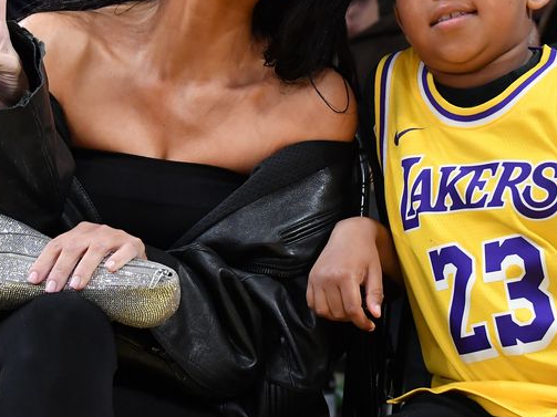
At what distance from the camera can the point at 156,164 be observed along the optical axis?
2.00 m

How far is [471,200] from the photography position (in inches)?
74.6

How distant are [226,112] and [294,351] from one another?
0.44m

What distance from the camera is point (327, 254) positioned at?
188cm

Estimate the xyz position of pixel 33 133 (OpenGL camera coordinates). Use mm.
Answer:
(-332, 103, -1737)

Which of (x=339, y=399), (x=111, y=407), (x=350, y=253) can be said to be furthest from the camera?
(x=339, y=399)

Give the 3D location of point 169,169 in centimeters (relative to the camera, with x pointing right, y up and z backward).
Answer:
(-17, 6, -200)

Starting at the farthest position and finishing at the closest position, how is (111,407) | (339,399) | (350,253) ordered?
1. (339,399)
2. (350,253)
3. (111,407)

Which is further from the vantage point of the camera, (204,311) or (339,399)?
(339,399)

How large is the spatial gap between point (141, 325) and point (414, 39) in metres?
0.67

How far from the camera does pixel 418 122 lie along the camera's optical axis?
2025 mm

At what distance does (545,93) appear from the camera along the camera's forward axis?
6.31 ft

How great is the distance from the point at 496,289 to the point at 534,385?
149 millimetres

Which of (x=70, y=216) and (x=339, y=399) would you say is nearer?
(x=70, y=216)

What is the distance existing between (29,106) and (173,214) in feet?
1.13

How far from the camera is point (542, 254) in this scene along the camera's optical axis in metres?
1.85

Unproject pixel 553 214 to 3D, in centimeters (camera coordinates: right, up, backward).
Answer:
(40, -1, -185)

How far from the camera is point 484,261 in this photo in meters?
1.88

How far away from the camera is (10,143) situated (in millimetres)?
1723

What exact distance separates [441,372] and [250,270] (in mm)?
334

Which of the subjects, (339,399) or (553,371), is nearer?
(553,371)

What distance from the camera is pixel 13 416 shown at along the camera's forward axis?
150cm

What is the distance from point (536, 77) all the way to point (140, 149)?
633 mm
